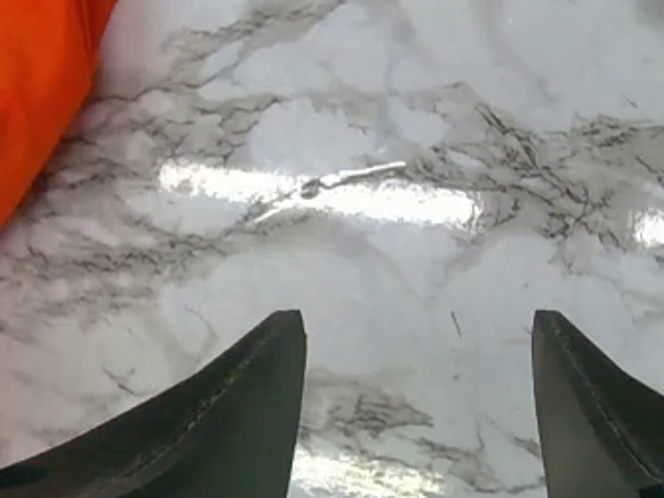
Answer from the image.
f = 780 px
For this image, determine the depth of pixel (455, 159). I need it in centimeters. approx. 37.4 centimeters
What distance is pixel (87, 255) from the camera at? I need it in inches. approx. 17.8 inches
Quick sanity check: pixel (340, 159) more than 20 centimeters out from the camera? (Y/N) Y
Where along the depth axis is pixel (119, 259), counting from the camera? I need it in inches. approx. 17.5 inches
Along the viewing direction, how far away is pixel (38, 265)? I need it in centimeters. approx. 46.3 centimeters
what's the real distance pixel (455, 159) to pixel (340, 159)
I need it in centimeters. approx. 6.0 centimeters
